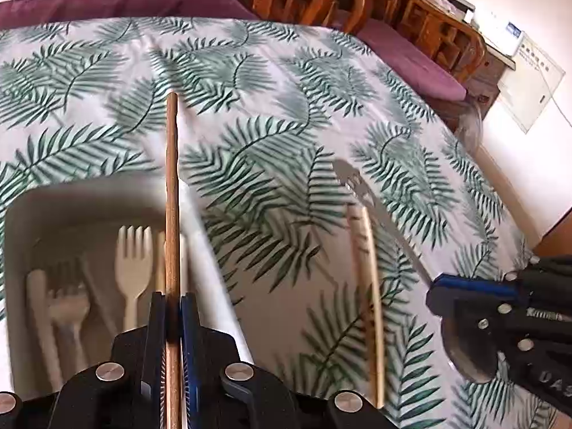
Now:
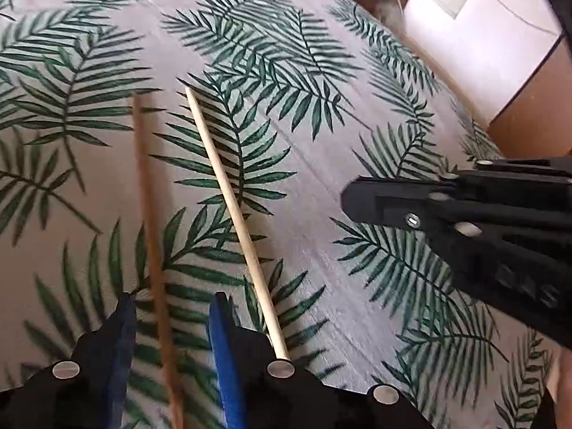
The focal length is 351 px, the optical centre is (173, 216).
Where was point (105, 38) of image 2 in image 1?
[319, 155]
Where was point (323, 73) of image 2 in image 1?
[438, 204]
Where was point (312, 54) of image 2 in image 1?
[432, 188]
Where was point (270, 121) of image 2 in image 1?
[411, 236]
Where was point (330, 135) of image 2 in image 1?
[440, 250]
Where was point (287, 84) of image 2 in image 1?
[419, 211]
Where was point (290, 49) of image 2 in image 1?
[420, 184]
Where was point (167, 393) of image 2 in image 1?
[367, 375]
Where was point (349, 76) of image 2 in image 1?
[452, 207]
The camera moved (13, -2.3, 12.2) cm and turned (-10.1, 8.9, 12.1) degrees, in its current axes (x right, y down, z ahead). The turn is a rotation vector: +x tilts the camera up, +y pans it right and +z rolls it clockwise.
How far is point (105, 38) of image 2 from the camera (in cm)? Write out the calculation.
In image 1: (319, 155)
Lens distortion: too large to triangulate
Estimated depth ≈ 23.2 cm
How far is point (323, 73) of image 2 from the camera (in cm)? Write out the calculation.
In image 1: (438, 204)
Lens distortion: too large to triangulate
Estimated depth ≈ 25.0 cm
